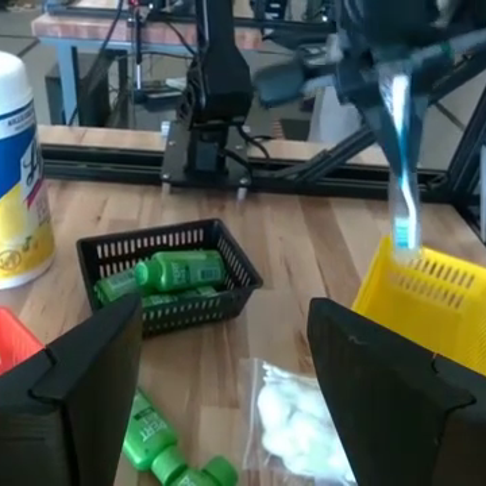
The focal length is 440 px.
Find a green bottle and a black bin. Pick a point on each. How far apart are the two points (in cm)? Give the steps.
Green bottle: pixel (177, 270), depth ≈ 41.8 cm
Black bin: pixel (111, 254), depth ≈ 44.8 cm
Offset across the image ≈ 7.0 cm
Depth offset = 44.8 - 41.8 = 3.0 cm
Total distance = sqrt(offset across the image^2 + depth offset^2) = sqrt(7.0^2 + 3.0^2) = 7.6 cm
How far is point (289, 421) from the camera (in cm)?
32.5
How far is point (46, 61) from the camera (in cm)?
321.7
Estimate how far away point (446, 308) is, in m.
0.449
